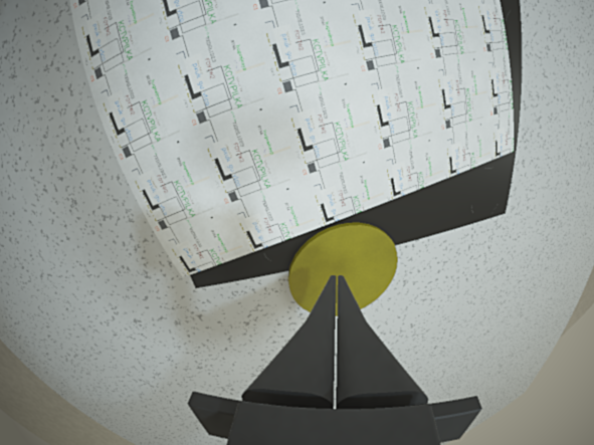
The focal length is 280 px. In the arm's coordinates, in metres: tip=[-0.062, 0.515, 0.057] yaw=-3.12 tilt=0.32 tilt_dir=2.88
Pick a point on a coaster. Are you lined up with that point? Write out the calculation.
Coaster: pixel (346, 257)
Where the gripper would land: (311, 230)
Offset right in the image ≈ 0.024 m
Offset up in the image ≈ -0.026 m
Image right, in the arm's axes = (cos(yaw), sin(yaw)) = (cos(-3.12), sin(-3.12)) = (-1.000, -0.022)
Image up, in the arm's axes = (-sin(yaw), cos(yaw)) = (0.022, -1.000)
Move = offset right × image right + offset up × image up = 0.024 × (-1.000, -0.022) + (-0.026) × (0.022, -1.000) = (-0.025, 0.025) m
New position = tip + move = (-0.062, 0.515) + (-0.025, 0.025) = (-0.087, 0.540) m
Distance to move = √((-0.025)² + 0.025²) = 0.035 m
Lined up (within 0.02 m)? 0.035 ≥ 0.02, so no
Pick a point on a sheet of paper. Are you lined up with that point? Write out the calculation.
Sheet of paper: pixel (290, 90)
Where the gripper would land: (311, 230)
Offset right in the image ≈ -0.010 m
Offset up in the image ≈ 0.093 m
Image right, in the arm's axes = (cos(yaw), sin(yaw)) = (cos(-3.12), sin(-3.12)) = (-1.000, -0.022)
Image up, in the arm's axes = (-sin(yaw), cos(yaw)) = (0.022, -1.000)
Move = offset right × image right + offset up × image up = -0.010 × (-1.000, -0.022) + 0.093 × (0.022, -1.000) = (0.012, -0.093) m
New position = tip + move = (-0.062, 0.515) + (0.012, -0.093) = (-0.050, 0.422) m
Distance to move = √(0.012² + (-0.093)²) = 0.094 m
Lined up (within 0.02 m)? 0.094 ≥ 0.02, so no
